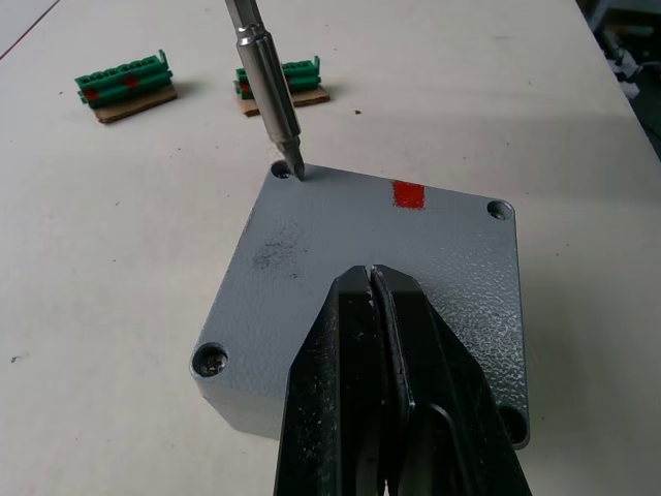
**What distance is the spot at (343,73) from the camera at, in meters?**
I'd say 0.252 meters.

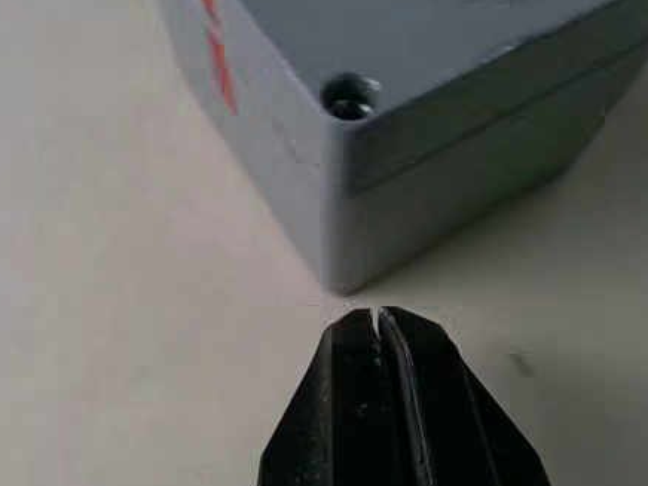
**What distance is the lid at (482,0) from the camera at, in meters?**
I'd say 0.086 meters.

